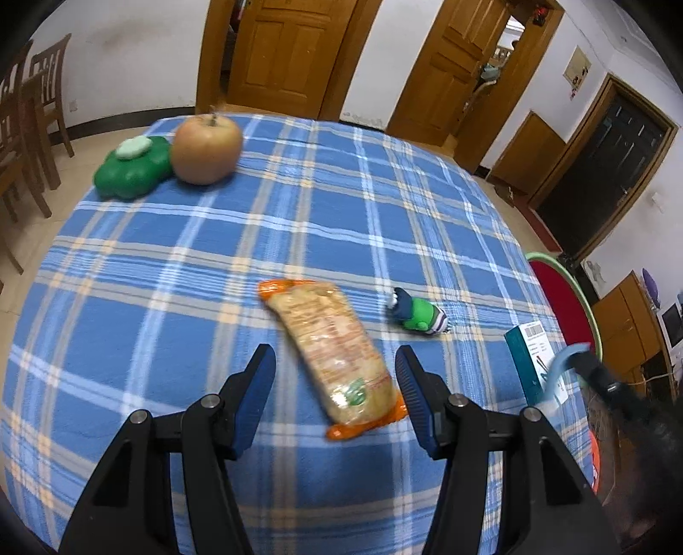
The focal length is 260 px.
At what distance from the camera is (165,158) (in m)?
0.19

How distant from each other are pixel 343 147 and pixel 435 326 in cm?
26.4

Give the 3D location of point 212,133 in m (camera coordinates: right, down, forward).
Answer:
(-0.102, -0.121, 0.172)

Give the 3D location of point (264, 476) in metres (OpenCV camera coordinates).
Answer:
(-0.036, 0.096, 0.100)

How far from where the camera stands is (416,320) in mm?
165

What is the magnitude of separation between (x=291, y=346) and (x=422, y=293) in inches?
4.45

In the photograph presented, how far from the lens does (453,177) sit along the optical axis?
37.2 cm

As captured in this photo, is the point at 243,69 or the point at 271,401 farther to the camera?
the point at 243,69

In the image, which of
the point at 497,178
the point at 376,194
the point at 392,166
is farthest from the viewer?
the point at 497,178

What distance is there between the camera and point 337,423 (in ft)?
0.38

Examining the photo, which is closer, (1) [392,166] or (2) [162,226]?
(2) [162,226]

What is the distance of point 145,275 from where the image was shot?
14.1 centimetres

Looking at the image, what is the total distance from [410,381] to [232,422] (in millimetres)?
66

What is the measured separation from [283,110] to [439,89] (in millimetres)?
1300

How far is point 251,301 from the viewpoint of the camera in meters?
0.16

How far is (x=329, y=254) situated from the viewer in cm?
19.8

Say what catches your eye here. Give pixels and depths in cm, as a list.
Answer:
- apple (207, 150): 17.3 cm
- snack packet (337, 354): 13.0 cm
- green clover-shaped box (132, 167): 16.4 cm
- blue plaid tablecloth (214, 265): 16.3 cm

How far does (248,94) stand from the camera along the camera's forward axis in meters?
1.55
